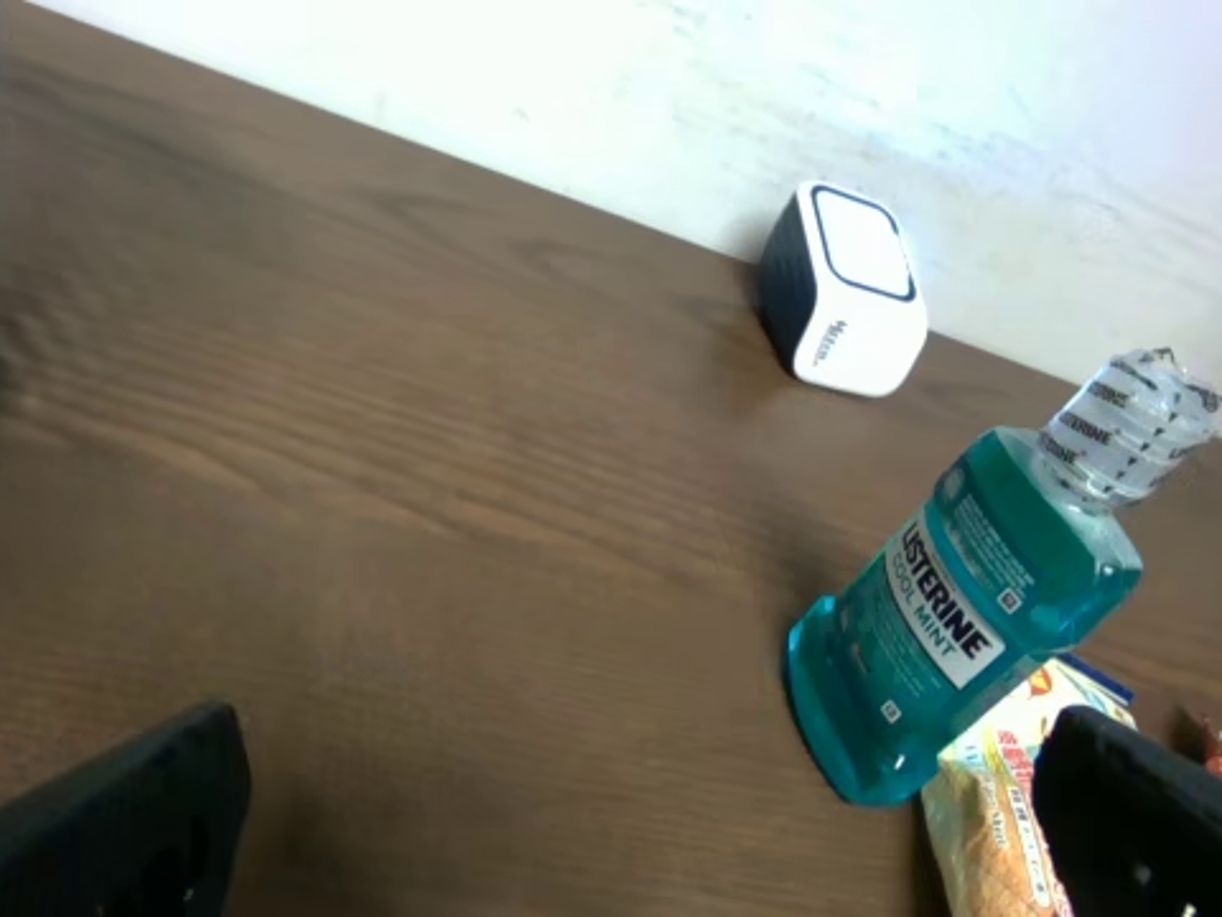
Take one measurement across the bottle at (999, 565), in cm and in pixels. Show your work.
Physical size ≈ 6.1 cm
Edges: (931, 497), (1077, 643)
Size in pixels = √((1077 − 931)² + (643 − 497)²) = 206 px
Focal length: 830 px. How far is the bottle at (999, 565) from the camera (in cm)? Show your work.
Depth = focal length × physical size ÷ size in pixels = 830 × 6.1 ÷ 206 = 24.6 cm
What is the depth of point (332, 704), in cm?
25.1
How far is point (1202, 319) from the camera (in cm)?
70.6
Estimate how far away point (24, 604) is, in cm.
23.5
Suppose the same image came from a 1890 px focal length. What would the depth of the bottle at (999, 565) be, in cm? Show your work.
Depth = focal length × physical size ÷ size in pixels = 1890 × 6.1 ÷ 206 = 56.0 cm
